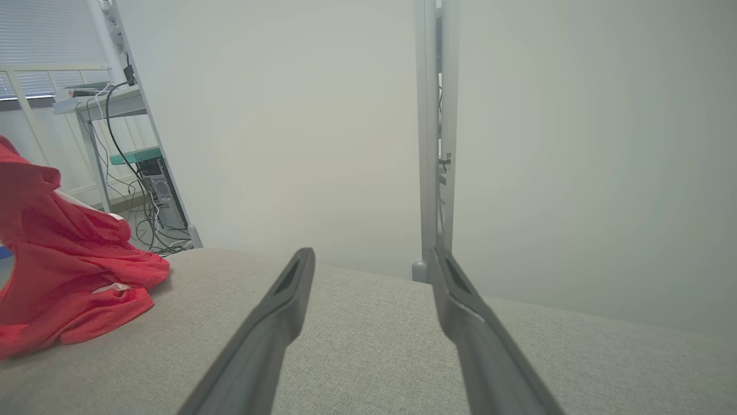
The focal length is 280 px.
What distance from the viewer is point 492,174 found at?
55.3 centimetres

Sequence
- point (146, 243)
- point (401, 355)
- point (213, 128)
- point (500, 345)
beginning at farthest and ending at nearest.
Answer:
point (146, 243), point (213, 128), point (401, 355), point (500, 345)

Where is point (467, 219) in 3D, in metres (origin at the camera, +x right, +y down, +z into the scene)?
(0.216, -0.024, 0.613)

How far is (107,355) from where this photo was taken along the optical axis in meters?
0.32

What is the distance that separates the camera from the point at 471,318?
0.07 m

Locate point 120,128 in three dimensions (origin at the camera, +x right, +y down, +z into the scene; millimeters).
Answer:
(-1806, -746, 2018)

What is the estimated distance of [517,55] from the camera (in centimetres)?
45.9

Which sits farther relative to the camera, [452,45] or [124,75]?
[124,75]

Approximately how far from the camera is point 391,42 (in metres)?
0.53

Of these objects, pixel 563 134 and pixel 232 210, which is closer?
pixel 563 134

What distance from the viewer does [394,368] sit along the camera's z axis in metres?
0.27

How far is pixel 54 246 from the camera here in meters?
0.35

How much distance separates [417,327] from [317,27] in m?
0.61

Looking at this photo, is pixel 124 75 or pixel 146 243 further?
pixel 146 243

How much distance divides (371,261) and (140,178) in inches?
62.95

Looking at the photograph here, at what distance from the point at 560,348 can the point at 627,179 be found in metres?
0.35

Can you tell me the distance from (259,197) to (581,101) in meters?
0.81

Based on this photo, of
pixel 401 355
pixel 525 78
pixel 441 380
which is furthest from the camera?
pixel 525 78

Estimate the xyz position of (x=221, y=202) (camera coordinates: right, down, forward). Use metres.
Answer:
(-0.504, -0.098, 0.978)

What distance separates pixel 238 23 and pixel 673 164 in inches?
35.74

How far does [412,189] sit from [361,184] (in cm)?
12.8

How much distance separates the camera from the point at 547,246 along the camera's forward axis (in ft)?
1.83

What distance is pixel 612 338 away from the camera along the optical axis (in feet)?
0.97
